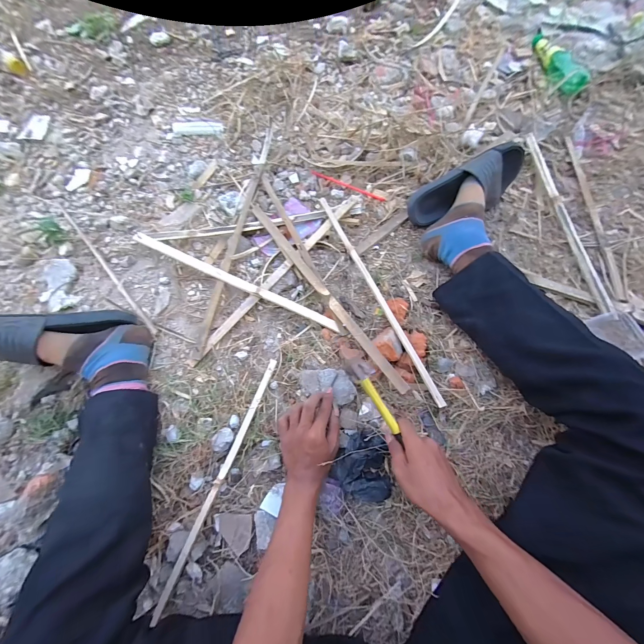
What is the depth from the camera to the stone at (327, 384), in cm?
51.6
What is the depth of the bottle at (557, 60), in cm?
79.5
